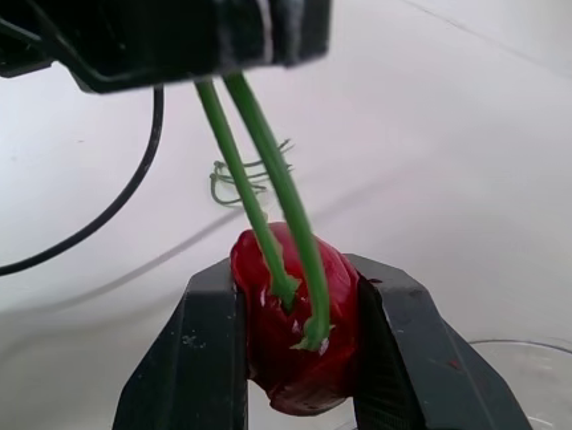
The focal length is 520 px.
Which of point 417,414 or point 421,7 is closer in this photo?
point 417,414

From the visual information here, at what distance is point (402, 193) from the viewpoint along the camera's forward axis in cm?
27.9

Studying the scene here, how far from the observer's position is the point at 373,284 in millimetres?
74

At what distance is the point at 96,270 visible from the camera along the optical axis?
294 millimetres

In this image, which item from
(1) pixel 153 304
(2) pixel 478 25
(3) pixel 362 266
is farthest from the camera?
(2) pixel 478 25

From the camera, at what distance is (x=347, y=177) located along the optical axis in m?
0.30

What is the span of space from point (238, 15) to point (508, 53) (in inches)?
12.44

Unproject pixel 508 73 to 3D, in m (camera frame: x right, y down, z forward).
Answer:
(0.132, -0.084, 0.322)

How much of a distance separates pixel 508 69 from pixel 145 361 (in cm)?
31.9

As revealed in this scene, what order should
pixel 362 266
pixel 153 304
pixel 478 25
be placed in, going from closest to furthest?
pixel 362 266 < pixel 153 304 < pixel 478 25

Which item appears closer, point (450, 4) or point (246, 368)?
point (246, 368)

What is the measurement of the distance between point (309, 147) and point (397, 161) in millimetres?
54

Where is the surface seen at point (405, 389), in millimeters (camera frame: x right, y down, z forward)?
(14, 20, 61)

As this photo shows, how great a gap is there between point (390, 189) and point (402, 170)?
15 millimetres

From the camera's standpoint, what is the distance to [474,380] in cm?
6.3

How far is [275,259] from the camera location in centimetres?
7.5

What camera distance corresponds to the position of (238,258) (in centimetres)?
7.8

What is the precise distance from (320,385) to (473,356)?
0.069 feet

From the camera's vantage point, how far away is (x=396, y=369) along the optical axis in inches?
2.52

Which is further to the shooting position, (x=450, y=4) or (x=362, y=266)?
(x=450, y=4)

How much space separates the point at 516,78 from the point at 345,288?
11.31 inches

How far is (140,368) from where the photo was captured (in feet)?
0.21

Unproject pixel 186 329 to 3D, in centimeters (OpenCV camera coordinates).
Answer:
(-1.3, 1.5, 6.5)
